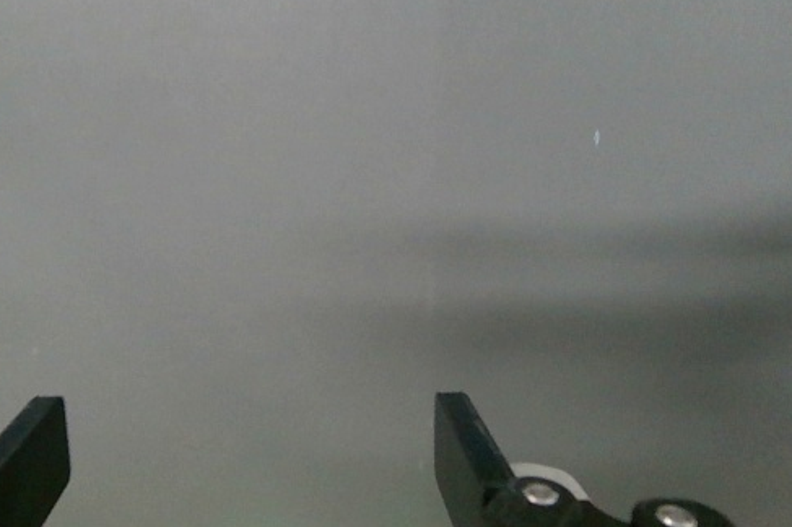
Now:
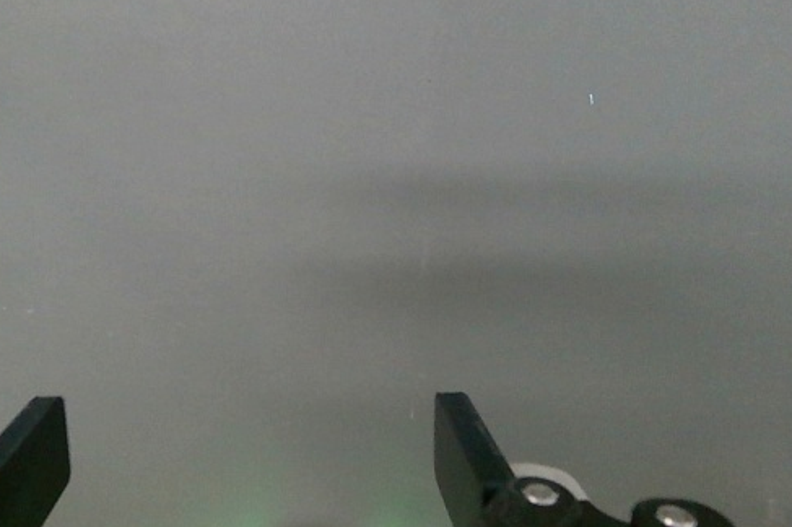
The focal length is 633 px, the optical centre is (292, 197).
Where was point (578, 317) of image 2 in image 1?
[592, 363]
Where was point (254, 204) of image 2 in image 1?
[258, 244]
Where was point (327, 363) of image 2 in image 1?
[333, 408]
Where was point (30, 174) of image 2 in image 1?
[38, 214]
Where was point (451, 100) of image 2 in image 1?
[454, 139]
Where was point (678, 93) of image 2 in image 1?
[688, 131]
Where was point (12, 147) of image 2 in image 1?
[21, 187]
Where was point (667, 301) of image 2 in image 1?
[686, 347]
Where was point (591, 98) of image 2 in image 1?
[597, 137]
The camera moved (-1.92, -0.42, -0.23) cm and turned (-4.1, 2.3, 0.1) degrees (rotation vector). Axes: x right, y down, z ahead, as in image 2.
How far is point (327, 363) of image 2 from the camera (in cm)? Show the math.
Match in image 1: (333, 408)
Lens distortion: small
Without the rotation = (333, 408) rotated by (4.1, -2.3, -0.1) degrees = (307, 358)
Disparity in x = 307 - 327 = -20 px
Pixels from centre = 307 - 292 = 15 px
Depth = (focal length · move right - pixels from centre · move ahead) / disparity = (633 · (-1.92) - 15 · (-0.23)) / (-20) = (-1215.36 - (-3.45)) / (-20) = -1211.91 / (-20) = 60.6 cm
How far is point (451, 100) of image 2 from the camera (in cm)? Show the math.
Match in image 1: (454, 139)
Lens distortion: small
Without the rotation = (454, 139) rotated by (4.1, -2.3, -0.1) degrees = (428, 93)
Disparity in x = 428 - 451 = -23 px
Pixels from centre = 428 - 292 = 136 px
Depth = (focal length · move right - pixels from centre · move ahead) / disparity = (633 · (-1.92) - 136 · (-0.23)) / (-23) = (-1215.36 - (-31.28)) / (-23) = -1184.08 / (-23) = 51.5 cm
